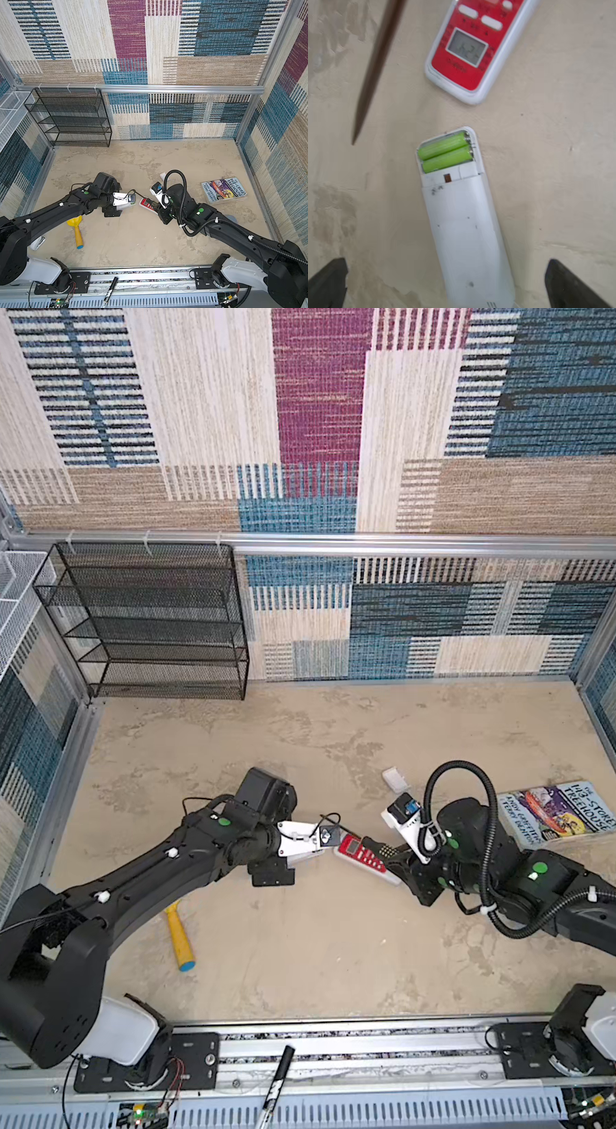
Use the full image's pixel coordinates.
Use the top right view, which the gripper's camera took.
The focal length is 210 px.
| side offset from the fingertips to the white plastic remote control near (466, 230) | right: 2cm |
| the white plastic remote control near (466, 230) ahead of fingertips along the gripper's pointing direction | 5cm |
